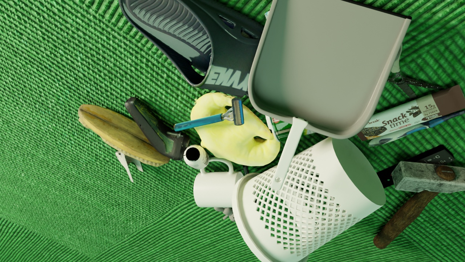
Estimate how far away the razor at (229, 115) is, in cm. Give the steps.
Opposite edges: (173, 125), (244, 119)
True span parallel to the image plane ≈ 11.3 cm
Span in pixels = √((244 - 173)² + (125 - 119)²) = 71 px
Focal length ≈ 330 px
Depth = focal length × true span / span in pixels = 330 × 11.3 / 71 = 52.5 cm
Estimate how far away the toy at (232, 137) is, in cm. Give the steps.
Opposite edges: (195, 100), (274, 159)
True span parallel to the image plane ≈ 17.2 cm
Span in pixels = √((274 - 195)² + (159 - 100)²) = 99 px
Depth = focal length × true span / span in pixels = 330 × 17.2 / 99 = 57.3 cm
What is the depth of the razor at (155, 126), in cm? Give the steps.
Opposite edges: (124, 104), (185, 149)
True span parallel to the image plane ≈ 14.2 cm
Span in pixels = √((185 - 124)² + (149 - 104)²) = 76 px
Depth = focal length × true span / span in pixels = 330 × 14.2 / 76 = 61.7 cm
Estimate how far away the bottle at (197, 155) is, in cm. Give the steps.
Opposite edges: (183, 157), (208, 157)
True span parallel to the image plane ≈ 4.8 cm
Span in pixels = 208 - 183 = 25 px
Depth = focal length × true span / span in pixels = 330 × 4.8 / 25 = 63.4 cm
